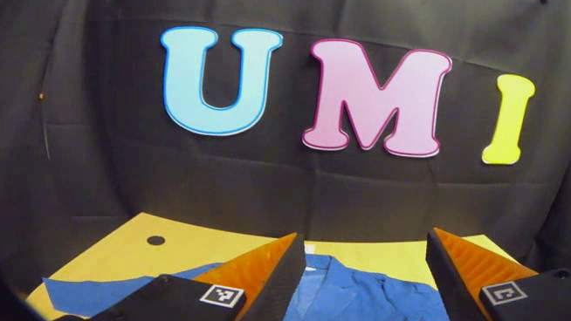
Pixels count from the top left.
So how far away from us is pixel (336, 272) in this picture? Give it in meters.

0.559 m

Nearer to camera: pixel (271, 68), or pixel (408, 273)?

pixel (408, 273)

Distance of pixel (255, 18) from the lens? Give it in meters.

0.642 m

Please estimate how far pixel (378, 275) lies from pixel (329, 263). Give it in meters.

0.113 m

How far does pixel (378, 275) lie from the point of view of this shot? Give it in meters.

0.556 m

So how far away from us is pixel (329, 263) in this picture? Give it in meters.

0.596 m

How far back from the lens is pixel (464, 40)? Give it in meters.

0.581 m

